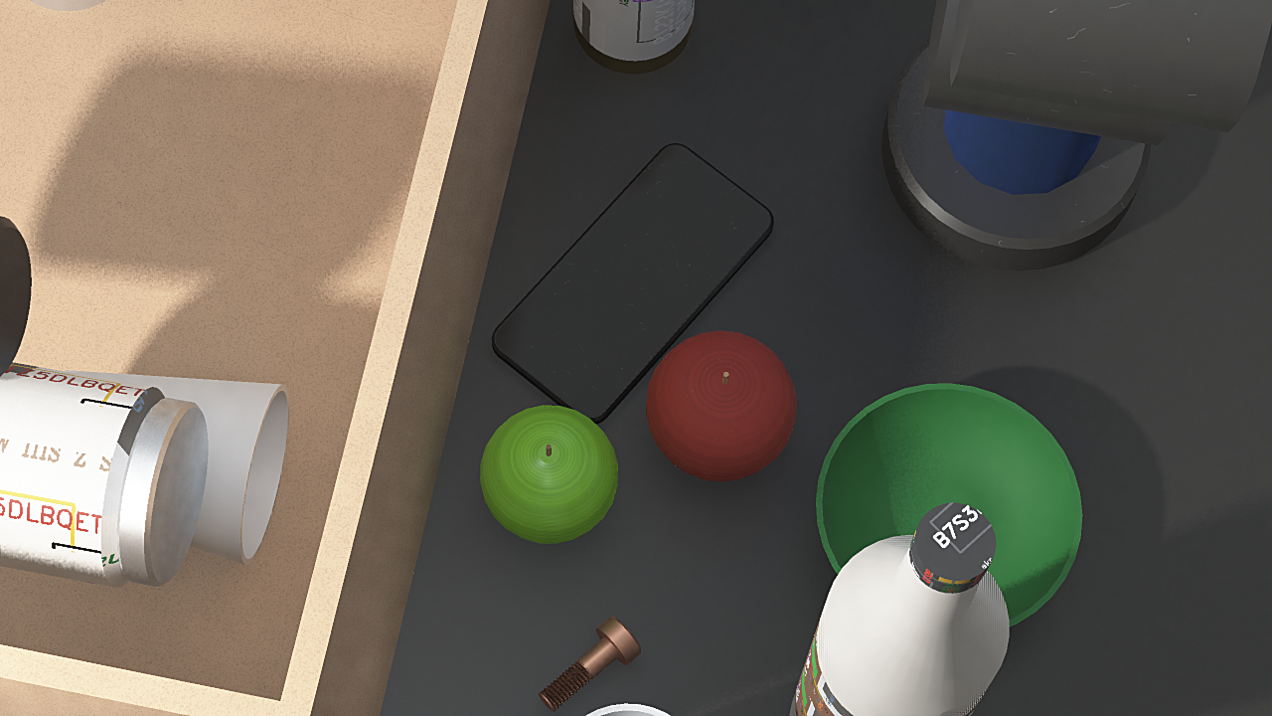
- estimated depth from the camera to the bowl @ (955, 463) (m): 1.3
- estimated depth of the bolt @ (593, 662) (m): 1.2
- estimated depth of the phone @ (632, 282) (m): 1.3
